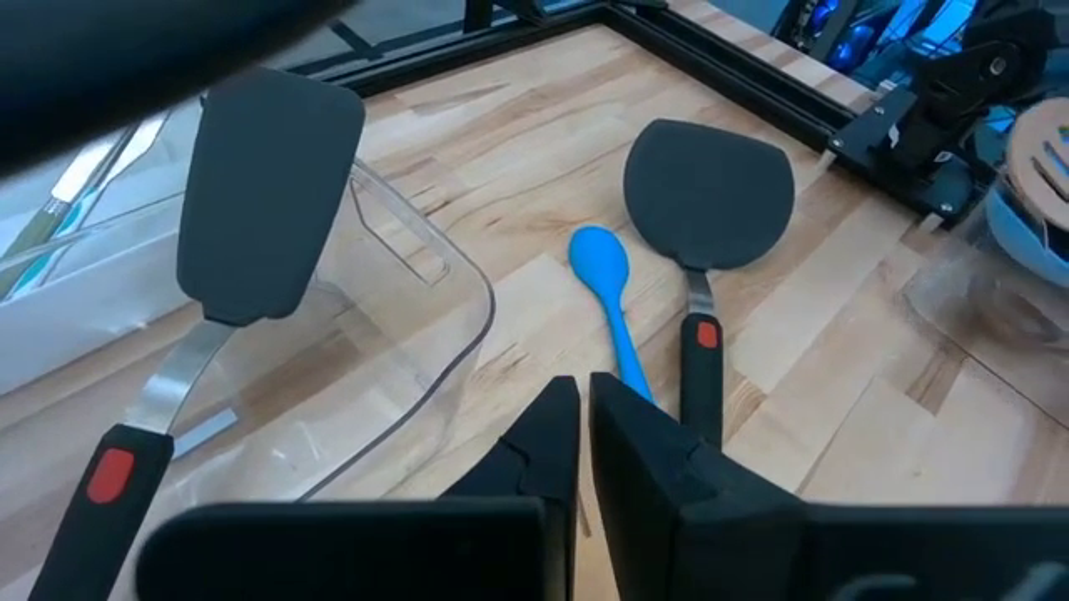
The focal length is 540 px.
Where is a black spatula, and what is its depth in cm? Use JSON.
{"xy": [707, 177], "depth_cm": 40.8}
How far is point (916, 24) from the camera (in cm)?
226.8
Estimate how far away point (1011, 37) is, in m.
0.396
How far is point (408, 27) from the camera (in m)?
2.290
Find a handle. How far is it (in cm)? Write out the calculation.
Pixel: (131, 458)
Opposite edges: (70, 504), (134, 534)
Span in the image = sqrt((134 - 70)**2 + (534 - 504)**2) = 71 px
Actual span ~ 2.6 cm
Depth = focal length * actual span / span in the image = 540 * 2.6 / 71 = 19.8 cm
